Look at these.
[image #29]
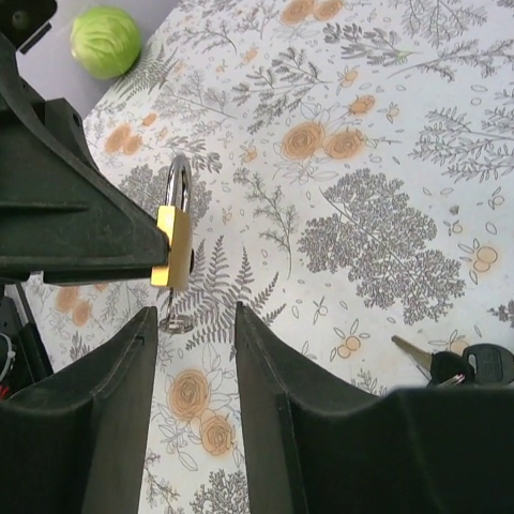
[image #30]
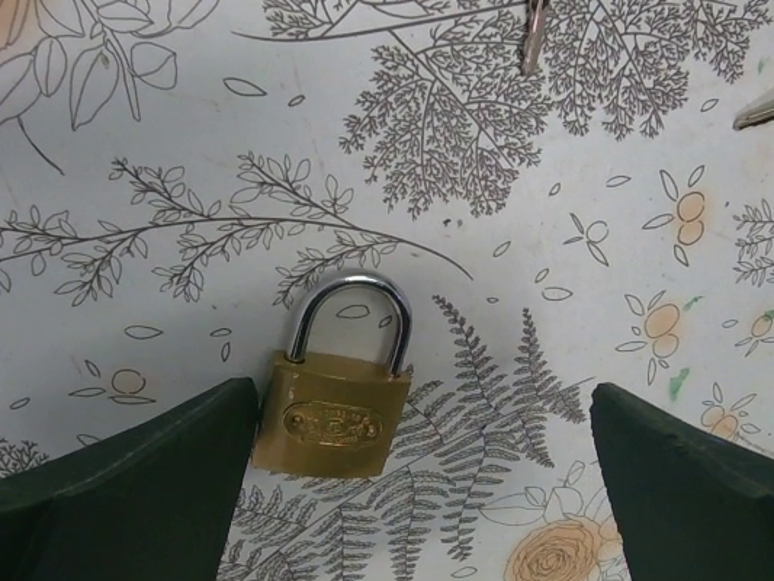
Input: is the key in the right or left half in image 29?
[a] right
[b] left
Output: a
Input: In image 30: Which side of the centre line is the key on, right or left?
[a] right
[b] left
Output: a
